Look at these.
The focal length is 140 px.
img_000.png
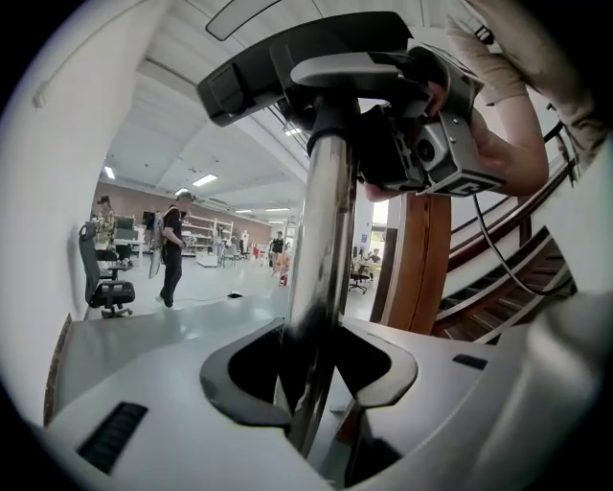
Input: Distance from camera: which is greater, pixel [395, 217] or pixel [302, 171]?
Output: Pixel [302, 171]
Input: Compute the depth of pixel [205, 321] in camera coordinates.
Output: 1.21 meters
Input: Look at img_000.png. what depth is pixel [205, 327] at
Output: 1.12 meters
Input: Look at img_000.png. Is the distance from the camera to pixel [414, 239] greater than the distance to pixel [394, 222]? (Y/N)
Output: N
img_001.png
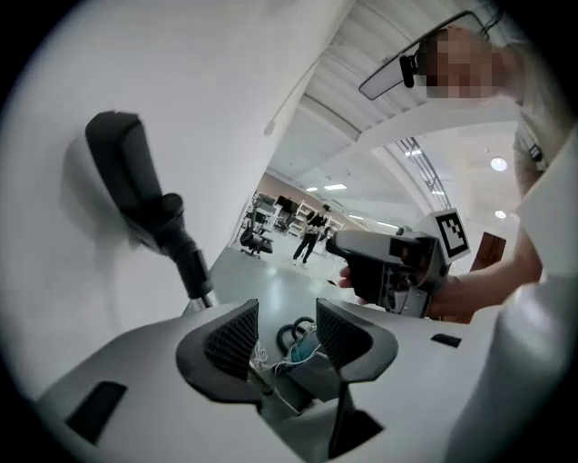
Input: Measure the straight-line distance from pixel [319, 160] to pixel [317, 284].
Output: 3.32 meters
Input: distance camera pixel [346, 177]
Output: 3.77 meters
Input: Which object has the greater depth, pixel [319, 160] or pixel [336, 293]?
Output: Pixel [319, 160]
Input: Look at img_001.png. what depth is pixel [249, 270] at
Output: 1.59 meters
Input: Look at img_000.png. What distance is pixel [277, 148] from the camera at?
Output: 2.14 meters
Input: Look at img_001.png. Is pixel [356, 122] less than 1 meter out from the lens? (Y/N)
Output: N
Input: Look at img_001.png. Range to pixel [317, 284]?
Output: 2.13 meters
